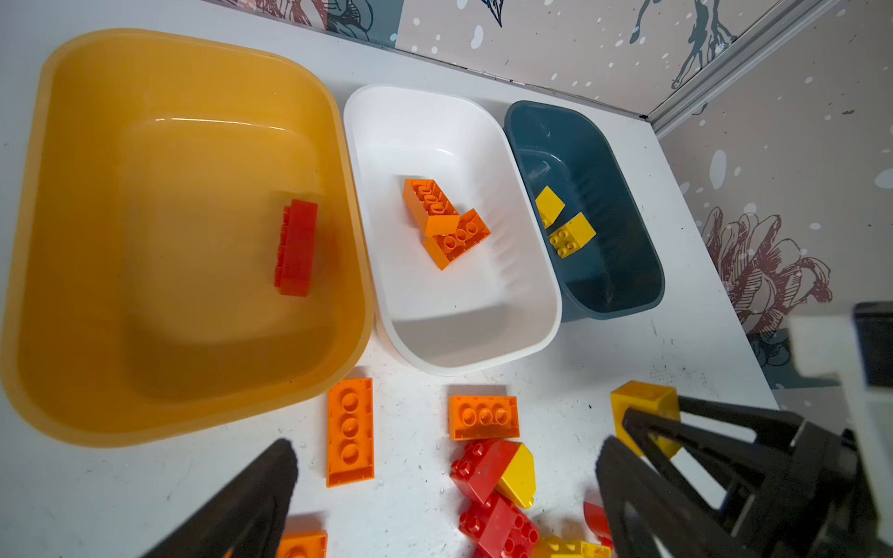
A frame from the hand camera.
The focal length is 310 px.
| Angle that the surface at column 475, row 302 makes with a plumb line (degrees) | 89 degrees |
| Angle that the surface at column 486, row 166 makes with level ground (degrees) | 81 degrees |
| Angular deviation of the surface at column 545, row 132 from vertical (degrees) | 9 degrees |
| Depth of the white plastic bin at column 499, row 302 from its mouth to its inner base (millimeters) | 62 mm |
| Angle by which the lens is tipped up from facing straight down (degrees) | 32 degrees |
